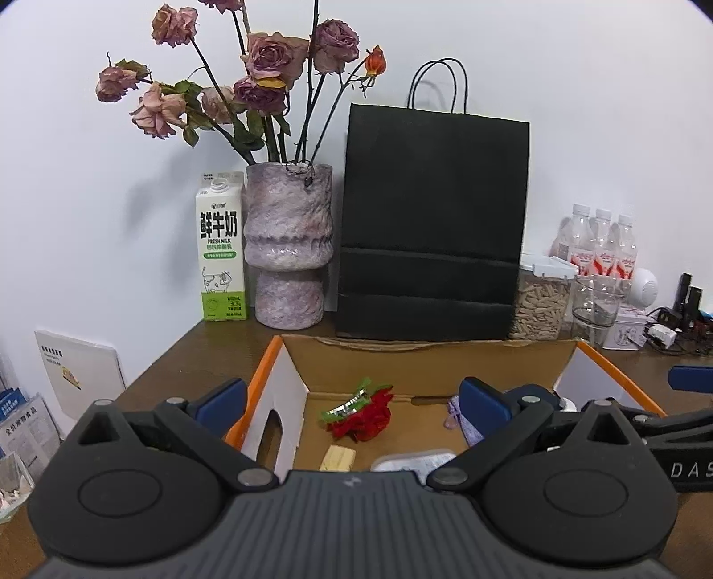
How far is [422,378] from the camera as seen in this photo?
1.068ft

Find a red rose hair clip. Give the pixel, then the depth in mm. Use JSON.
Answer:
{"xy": [363, 416], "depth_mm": 253}

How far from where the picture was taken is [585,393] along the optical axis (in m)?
0.281

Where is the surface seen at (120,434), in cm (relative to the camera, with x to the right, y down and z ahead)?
(-6.1, 3.6, 6.6)

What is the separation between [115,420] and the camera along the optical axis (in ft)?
0.233

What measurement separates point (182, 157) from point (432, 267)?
49.1 cm

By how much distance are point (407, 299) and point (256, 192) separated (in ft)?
0.841

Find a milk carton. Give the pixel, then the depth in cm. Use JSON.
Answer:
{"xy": [222, 246], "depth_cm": 47.6}

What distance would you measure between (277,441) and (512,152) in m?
0.434

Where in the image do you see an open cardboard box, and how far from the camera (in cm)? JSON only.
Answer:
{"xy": [428, 360], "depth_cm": 31.9}

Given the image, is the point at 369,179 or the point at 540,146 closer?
the point at 369,179

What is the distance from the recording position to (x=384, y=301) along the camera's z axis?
464mm

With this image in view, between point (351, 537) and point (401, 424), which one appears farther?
point (401, 424)

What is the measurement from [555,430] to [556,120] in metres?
0.602

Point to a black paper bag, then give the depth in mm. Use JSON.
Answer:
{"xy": [432, 222], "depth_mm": 431}

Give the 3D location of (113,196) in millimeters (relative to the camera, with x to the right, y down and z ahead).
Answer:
(-520, -220, 557)

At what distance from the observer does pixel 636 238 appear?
50.3 cm

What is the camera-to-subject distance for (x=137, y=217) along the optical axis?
0.569 m

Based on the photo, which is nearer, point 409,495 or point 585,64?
point 409,495

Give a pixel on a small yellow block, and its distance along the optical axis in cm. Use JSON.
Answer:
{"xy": [338, 458], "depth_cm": 23.6}

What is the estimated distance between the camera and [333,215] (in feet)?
1.653

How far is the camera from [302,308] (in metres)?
0.489
